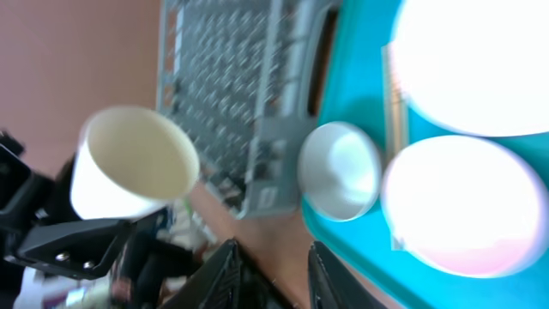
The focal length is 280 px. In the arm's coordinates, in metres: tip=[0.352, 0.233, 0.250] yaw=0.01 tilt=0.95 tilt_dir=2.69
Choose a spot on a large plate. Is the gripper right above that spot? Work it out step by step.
Large plate: pixel (480, 60)
Spot straight below the gripper: (483, 184)
Offset right in the image ≈ -0.010 m
Offset up in the image ≈ 0.111 m
Image right, in the arm's axes = (cos(yaw), sin(yaw)) = (cos(0.01), sin(0.01)) = (1.000, 0.010)
Image up, in the arm's axes = (-sin(yaw), cos(yaw)) = (-0.010, 1.000)
Move = offset right × image right + offset up × image up = -0.010 × (1.000, 0.010) + 0.111 × (-0.010, 1.000) = (-0.011, 0.111) m
Goal = tip + move = (0.352, 0.233) + (-0.011, 0.111) = (0.341, 0.344) m
Length of the move = √((-0.011)² + 0.111²) = 0.112 m
Lined up (within 0.02 m)? 0.112 ≥ 0.02, so no
